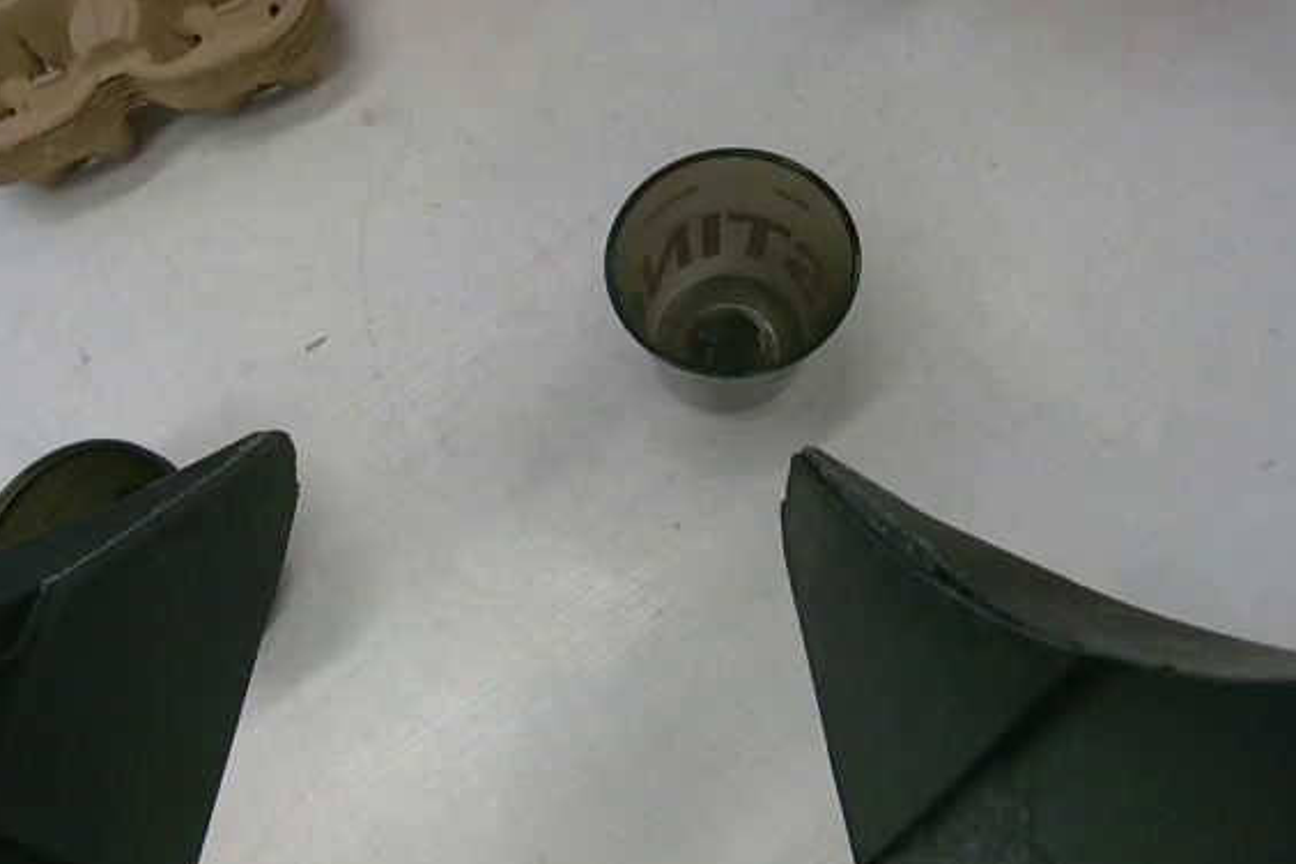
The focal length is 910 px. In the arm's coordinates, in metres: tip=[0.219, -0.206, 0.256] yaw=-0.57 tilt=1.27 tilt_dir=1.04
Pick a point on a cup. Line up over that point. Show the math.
Cup: at (731, 249)
Where the gripper would land: (640, 619)
Error right in the image ≈ 0.044 m
Error up in the image ≈ 0.143 m
Image right, in the arm's axes = (cos(yaw), sin(yaw)) = (cos(-0.57), sin(-0.57)) = (0.842, -0.540)
Image up, in the arm's axes = (-sin(yaw), cos(yaw)) = (0.540, 0.842)
Move = error right × image right + error up × image up = 0.044 × (0.842, -0.540) + 0.143 × (0.540, 0.842) = (0.114, 0.097) m
Goal = tip + move = (0.219, -0.206) + (0.114, 0.097) = (0.333, -0.109) m
Distance to move = √(0.114² + 0.097²) = 0.150 m
Lined up before the move (within 0.02 m)? 0.150 ≥ 0.02, so no
